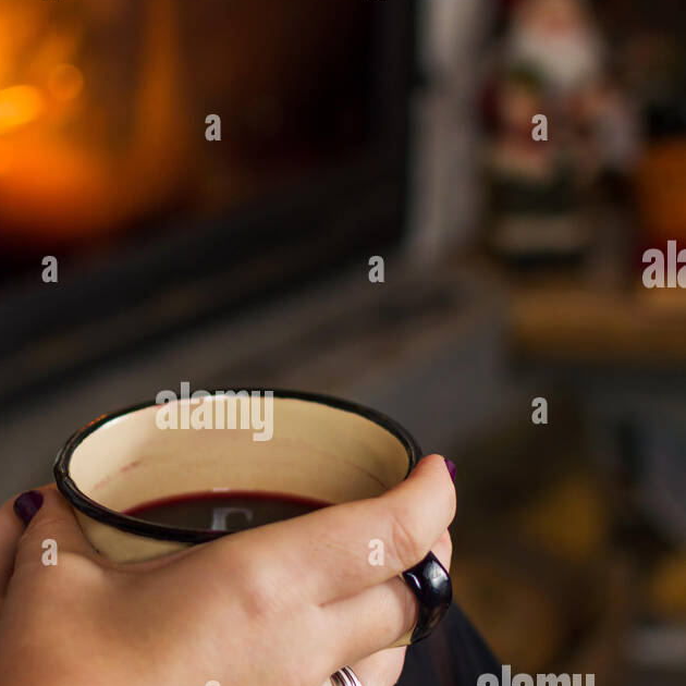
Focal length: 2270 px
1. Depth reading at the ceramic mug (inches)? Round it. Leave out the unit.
25
